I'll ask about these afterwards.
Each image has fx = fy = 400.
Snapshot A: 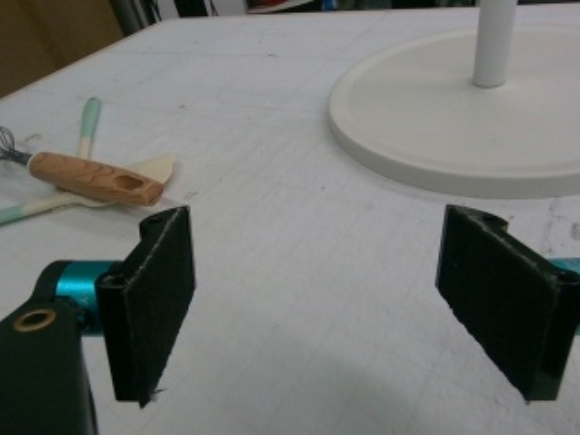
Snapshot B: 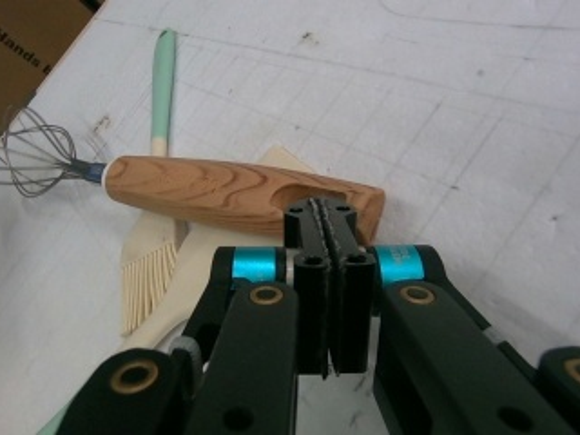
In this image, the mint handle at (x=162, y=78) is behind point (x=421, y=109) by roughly 99 mm.
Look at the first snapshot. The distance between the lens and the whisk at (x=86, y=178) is 239 mm.
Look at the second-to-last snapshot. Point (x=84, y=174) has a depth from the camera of 241 mm.
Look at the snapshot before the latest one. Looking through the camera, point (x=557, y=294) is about 64 mm away.
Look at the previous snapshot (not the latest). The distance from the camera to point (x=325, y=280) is 174 mm.
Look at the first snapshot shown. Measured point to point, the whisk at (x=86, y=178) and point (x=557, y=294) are 246 mm apart.
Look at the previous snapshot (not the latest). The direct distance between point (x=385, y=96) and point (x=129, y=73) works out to 342 mm.
